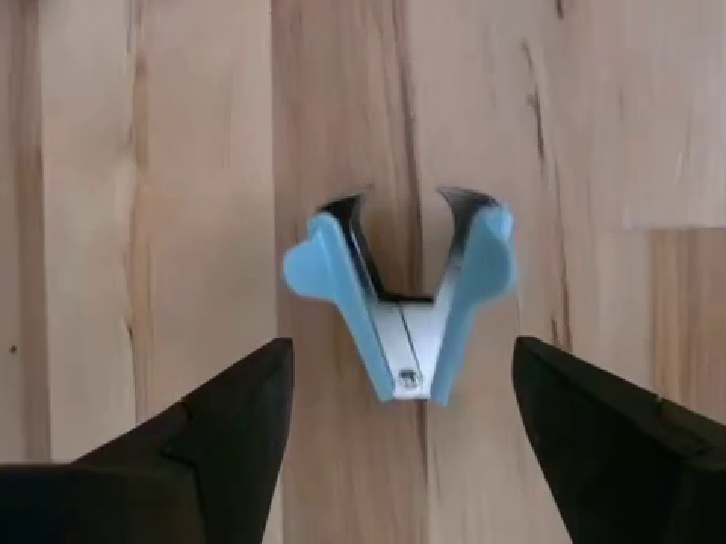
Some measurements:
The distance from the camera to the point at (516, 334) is 12.8 cm.
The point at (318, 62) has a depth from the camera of 14.1 cm.
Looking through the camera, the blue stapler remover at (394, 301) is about 12.8 cm away.
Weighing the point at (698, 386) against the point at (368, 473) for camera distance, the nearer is the point at (698, 386).
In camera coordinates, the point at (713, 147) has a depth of 11.5 cm.
